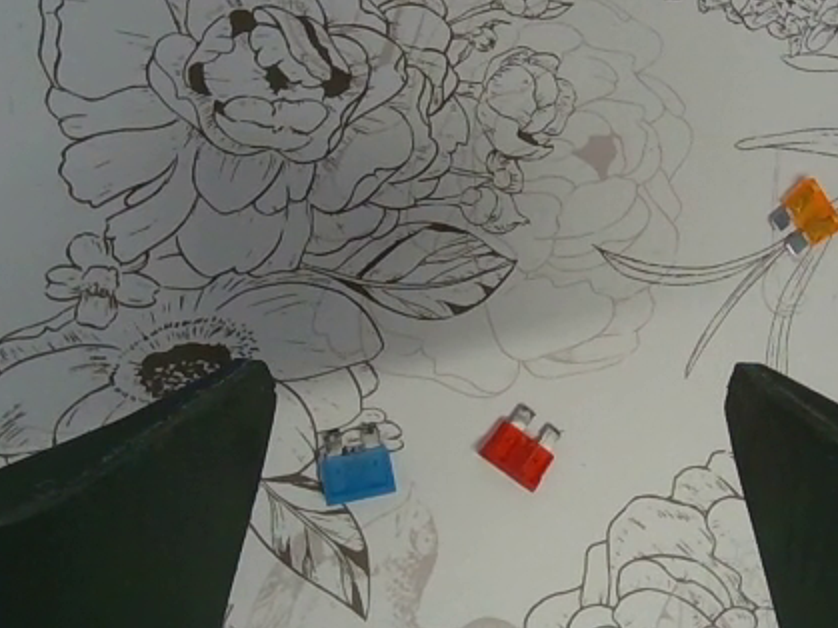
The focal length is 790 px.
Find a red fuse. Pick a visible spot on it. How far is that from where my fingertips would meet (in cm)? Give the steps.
Where the fingertips would meet: pixel (474, 377), depth: about 15.0 cm
Red fuse: pixel (521, 455), depth: about 22.4 cm
Ahead = object depth - fingertip depth = 22.4 - 15.0 = 7.4 cm
Right of the fingertips: about 1.0 cm
Down from the fingertips: about 3.1 cm
Total distance = sqrt(ahead^2 + right^2 + down^2) = sqrt(7.4^2 + 1.0^2 + 3.1^2) = 8.1 cm
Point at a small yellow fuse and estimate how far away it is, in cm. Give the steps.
Position in the image: (807, 209)
Edge pixels: (788, 192), (820, 241)
Size in pixels = sqrt((820 - 788)^2 + (241 - 192)^2) = 59 px
Real size: about 1.9 cm
Depth = focal length * real size / size in pixels = 790 * 1.9 / 59 = 25.4 cm
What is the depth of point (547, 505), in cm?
22.8
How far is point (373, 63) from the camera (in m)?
0.216
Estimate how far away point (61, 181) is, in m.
0.197
